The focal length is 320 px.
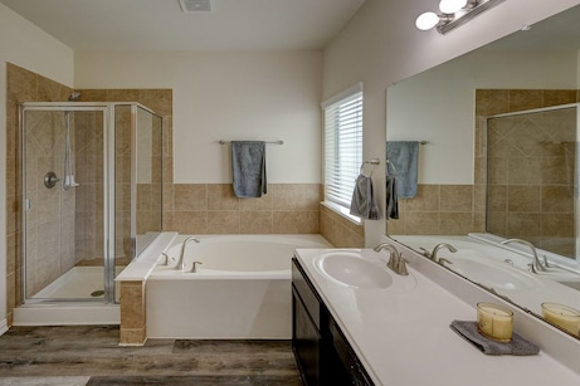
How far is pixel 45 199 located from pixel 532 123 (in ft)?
11.3

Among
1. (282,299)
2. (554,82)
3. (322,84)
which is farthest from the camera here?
(322,84)

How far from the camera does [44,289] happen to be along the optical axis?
2.91 meters

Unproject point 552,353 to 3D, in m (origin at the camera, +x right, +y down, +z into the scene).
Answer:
(0.78, 0.47, 0.95)

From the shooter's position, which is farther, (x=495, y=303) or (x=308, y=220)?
(x=308, y=220)

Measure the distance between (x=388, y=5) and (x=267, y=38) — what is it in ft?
4.60

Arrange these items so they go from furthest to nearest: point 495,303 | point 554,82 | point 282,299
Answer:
point 282,299 → point 495,303 → point 554,82

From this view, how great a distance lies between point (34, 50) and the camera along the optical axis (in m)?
2.84

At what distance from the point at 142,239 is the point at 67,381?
1.08m

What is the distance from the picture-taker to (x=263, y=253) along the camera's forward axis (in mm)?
3418

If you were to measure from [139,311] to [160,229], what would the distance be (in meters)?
1.16

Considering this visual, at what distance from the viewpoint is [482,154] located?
50.7 inches

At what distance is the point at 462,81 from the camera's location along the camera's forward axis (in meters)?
1.35

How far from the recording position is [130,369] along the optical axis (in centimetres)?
222

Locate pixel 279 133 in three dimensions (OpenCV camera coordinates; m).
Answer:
(-0.10, -0.65, 3.49)

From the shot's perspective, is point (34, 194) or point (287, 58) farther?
point (287, 58)

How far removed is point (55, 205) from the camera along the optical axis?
117 inches

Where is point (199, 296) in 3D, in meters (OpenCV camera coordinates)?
(-0.65, 0.74, 2.49)

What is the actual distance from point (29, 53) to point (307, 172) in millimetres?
2679

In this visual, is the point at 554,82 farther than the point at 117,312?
No

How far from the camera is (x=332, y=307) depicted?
1.33 m

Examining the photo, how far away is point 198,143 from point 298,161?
109cm

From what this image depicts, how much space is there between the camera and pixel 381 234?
83.0 inches
